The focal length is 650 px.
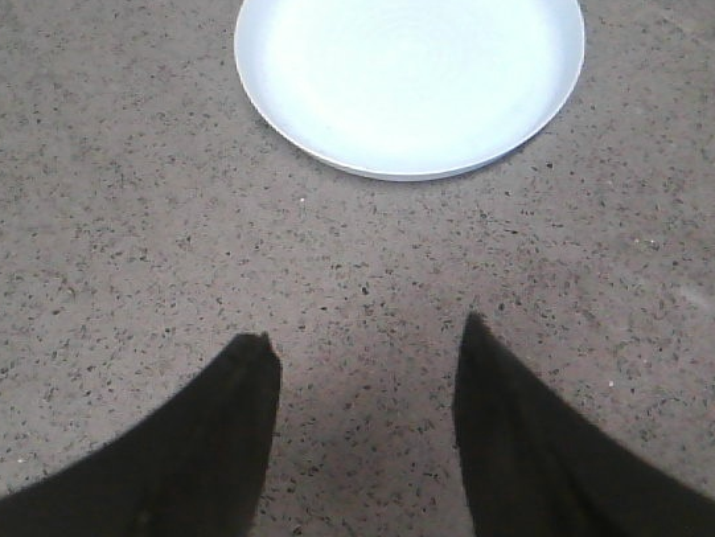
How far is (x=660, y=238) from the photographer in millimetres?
300

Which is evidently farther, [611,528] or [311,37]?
[311,37]

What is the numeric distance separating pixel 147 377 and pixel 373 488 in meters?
0.108

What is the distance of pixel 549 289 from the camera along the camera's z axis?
29.3 cm

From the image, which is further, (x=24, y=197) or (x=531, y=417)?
(x=24, y=197)

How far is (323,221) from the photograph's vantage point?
0.314 m

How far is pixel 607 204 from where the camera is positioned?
1.013 feet

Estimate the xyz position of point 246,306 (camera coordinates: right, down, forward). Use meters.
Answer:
(-0.051, 0.017, 0.298)

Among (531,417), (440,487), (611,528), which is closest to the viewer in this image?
(611,528)

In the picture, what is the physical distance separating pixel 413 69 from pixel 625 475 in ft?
0.984

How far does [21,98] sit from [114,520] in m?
0.354

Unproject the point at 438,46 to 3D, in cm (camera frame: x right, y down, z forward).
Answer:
(4.5, -12.2, 35.2)

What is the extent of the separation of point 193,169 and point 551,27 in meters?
0.207

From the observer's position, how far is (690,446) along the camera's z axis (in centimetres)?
26.2

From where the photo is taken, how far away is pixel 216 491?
90 mm

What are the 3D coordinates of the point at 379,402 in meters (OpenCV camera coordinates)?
(0.009, 0.056, 0.276)

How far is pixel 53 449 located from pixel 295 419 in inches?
3.95

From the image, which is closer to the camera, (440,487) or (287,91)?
(440,487)

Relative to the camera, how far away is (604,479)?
0.076 metres

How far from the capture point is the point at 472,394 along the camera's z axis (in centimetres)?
11.6

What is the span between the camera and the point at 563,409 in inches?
3.68

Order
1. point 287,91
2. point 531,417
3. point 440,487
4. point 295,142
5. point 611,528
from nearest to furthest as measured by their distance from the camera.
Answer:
point 611,528
point 531,417
point 440,487
point 295,142
point 287,91

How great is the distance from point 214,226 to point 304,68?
104mm
